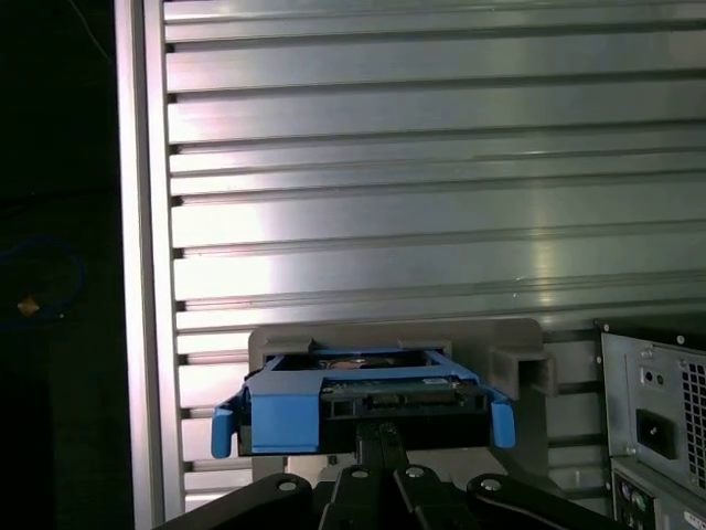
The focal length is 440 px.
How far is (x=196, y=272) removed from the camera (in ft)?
1.076

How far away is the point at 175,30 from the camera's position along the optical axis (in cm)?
33.3

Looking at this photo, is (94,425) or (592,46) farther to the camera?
(94,425)

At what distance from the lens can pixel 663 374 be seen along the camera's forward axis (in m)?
0.280

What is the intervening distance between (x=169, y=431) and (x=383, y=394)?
220mm

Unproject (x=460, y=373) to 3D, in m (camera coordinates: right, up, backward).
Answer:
(0.051, -0.049, -0.206)

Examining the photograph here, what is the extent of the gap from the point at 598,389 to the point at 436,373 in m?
0.197

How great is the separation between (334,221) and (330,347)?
0.308 ft

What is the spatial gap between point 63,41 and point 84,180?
0.378 m

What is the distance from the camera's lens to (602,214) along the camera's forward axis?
1.099 feet

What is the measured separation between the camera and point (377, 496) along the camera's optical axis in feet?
0.326

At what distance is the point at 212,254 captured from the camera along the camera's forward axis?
12.98 inches

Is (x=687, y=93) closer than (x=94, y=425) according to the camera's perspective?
Yes

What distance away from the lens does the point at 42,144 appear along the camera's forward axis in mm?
1137

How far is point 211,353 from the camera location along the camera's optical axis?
32.6cm

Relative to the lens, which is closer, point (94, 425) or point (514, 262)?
point (514, 262)

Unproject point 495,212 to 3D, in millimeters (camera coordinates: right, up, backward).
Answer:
(109, 44, -333)

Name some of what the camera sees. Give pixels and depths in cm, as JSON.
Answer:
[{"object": "disk", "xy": [364, 402], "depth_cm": 17.4}]
